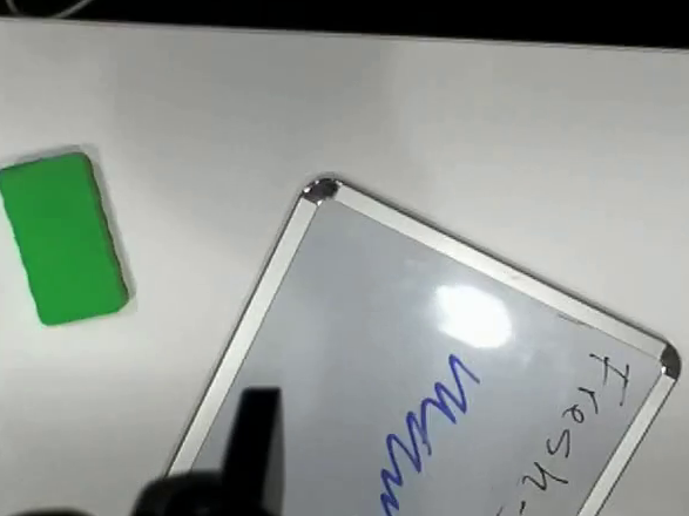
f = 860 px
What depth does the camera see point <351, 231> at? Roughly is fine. 56 cm.
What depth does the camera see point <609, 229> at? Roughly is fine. 57 cm.
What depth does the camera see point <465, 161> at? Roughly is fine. 56 cm.
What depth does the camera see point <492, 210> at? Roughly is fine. 57 cm.
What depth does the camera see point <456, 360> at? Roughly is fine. 58 cm.
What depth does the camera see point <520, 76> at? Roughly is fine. 55 cm.
